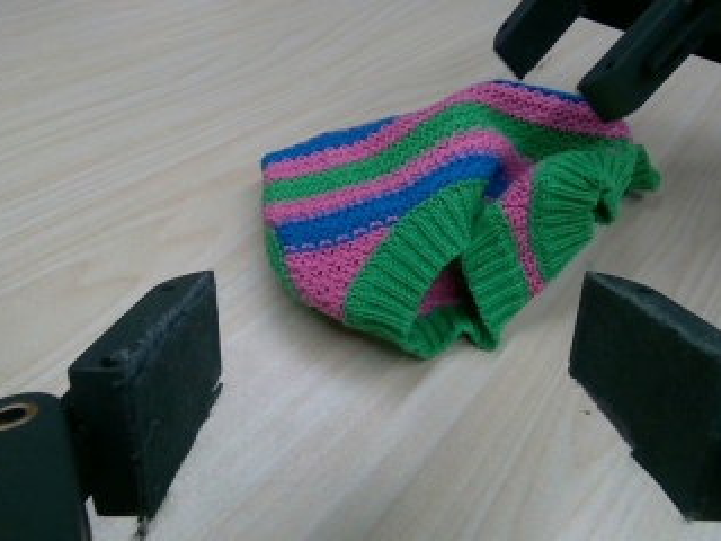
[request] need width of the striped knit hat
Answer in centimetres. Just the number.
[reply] 9.5
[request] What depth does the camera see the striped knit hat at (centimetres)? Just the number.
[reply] 16.9
